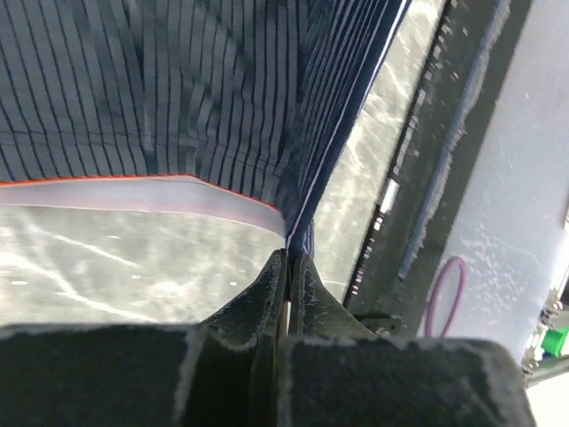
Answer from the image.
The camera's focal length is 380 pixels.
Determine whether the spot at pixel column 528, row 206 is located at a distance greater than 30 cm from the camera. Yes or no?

Yes

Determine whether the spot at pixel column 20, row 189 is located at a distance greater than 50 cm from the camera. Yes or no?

No

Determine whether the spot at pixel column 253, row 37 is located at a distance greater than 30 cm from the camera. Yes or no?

No

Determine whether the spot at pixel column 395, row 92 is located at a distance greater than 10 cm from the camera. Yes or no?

Yes

